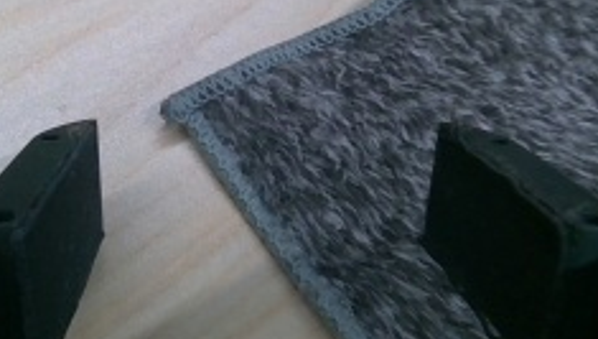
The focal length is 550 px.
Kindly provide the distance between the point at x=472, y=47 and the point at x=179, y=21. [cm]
About 7.5 centimeters, straight-line.
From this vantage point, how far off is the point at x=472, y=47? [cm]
Close to 14.8 centimeters.
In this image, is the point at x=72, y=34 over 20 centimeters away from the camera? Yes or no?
No
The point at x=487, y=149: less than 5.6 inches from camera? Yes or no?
Yes
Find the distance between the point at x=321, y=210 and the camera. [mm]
Depth: 123 millimeters.
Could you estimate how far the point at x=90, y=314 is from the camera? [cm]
I'd estimate 10.5 centimeters.
